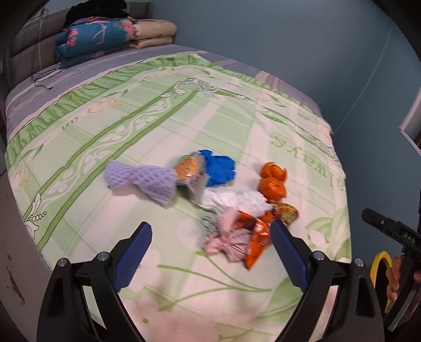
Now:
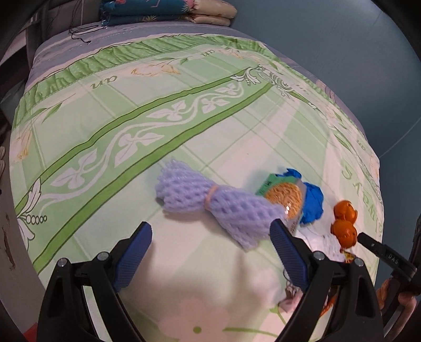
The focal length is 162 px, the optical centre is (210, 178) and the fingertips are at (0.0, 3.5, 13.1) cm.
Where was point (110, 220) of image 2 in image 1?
[83, 203]
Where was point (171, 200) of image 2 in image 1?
[111, 181]
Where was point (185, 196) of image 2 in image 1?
[116, 176]
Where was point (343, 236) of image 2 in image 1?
[266, 190]
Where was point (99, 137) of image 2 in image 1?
[73, 160]
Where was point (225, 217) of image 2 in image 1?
[144, 185]
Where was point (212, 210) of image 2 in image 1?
[135, 182]
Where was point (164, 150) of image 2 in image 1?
[111, 159]
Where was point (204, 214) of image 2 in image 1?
[135, 189]
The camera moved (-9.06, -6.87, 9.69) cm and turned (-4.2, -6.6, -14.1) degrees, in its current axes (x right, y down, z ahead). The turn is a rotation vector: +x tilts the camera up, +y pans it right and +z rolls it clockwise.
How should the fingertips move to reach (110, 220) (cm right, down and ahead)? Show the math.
Same point in image 1: (83, 203)
Lens distortion: too large to triangulate
Depth ≈ 13.8 cm
Right of the camera ≈ -10.1 cm
Down from the camera ≈ 4.3 cm
From the fingertips = (right, down, depth) − fingertips = (-10.1, 4.3, 13.8) − (0.0, 3.5, 13.1) = (-10.1, 0.8, 0.7) cm
If I closed now, would that point be between the fingertips? no
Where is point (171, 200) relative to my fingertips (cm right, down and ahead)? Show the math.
Same point in image 1: (111, 181)
Lens distortion: too large to triangulate
Depth ≈ 14.6 cm
Right of the camera = (x − centre x) × depth / focal length = (171 − 210) × 14.6 / 162 = -3.5 cm
Down from the camera = (y − centre y) × depth / focal length = (200 − 178) × 14.6 / 162 = 2.0 cm
From the fingertips = (right, down, depth) − fingertips = (-3.5, 2.0, 14.6) − (0.0, 3.5, 13.1) = (-3.5, -1.5, 1.5) cm
If I closed now, would that point be between the fingertips? no
